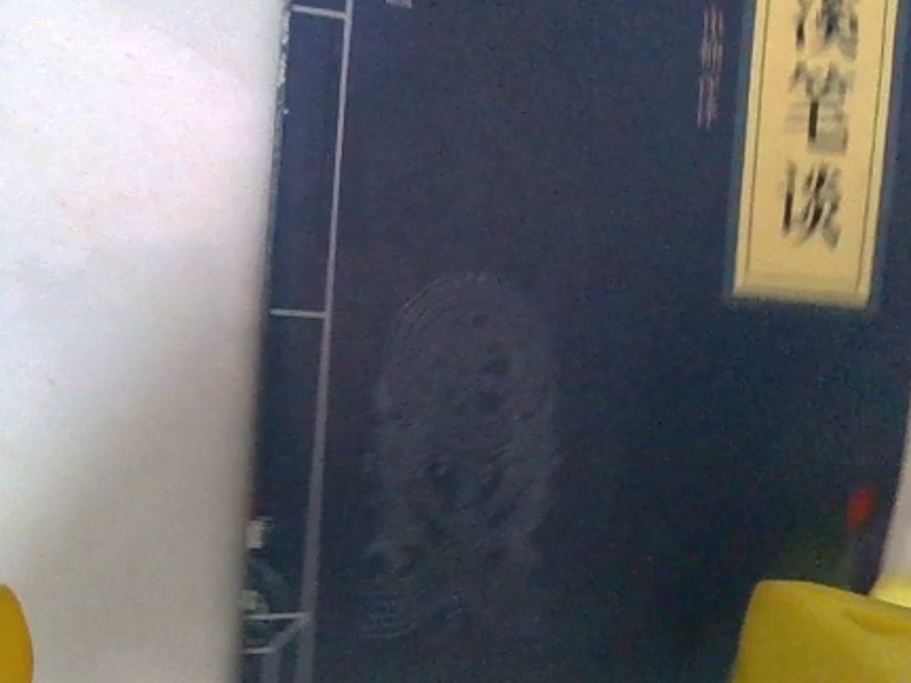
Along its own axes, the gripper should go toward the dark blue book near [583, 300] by 0.036 m right and 0.010 m up.
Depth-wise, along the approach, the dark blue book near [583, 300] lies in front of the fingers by 0.067 m.
